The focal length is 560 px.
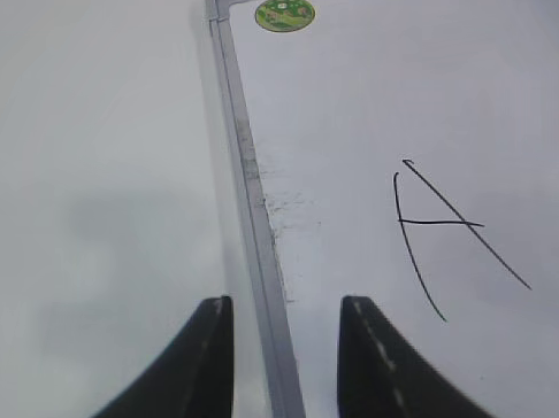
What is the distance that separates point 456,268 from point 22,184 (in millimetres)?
305

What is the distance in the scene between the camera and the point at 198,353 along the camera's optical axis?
0.092 meters

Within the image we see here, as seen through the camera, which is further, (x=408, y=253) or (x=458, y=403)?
(x=408, y=253)

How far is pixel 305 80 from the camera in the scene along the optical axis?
0.462 meters

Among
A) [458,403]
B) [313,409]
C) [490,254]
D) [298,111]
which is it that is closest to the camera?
[458,403]

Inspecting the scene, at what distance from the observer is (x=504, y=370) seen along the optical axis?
1.034ft

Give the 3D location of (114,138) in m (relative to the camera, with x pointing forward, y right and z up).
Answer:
(0.433, -0.127, 0.055)

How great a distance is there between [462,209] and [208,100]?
213mm

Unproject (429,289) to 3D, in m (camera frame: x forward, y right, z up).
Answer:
(0.345, 0.091, -0.049)

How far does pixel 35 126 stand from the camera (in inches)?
17.46

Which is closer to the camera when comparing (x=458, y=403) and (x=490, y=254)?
(x=458, y=403)

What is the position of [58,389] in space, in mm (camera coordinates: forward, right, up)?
(320, -123, -101)

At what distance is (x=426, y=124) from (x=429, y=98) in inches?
1.16

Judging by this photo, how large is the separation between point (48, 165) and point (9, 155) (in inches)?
1.35

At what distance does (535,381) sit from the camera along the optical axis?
311 mm

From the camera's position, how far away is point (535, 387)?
1.014 feet

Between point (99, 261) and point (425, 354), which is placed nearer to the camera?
point (425, 354)

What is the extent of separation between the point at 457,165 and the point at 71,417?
29.2cm

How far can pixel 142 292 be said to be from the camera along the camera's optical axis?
1.159 ft

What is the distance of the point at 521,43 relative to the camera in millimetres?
478

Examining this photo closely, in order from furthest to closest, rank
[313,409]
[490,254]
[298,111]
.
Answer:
[298,111] → [490,254] → [313,409]

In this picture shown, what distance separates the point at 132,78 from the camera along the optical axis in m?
0.473

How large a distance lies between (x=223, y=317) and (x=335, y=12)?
462mm
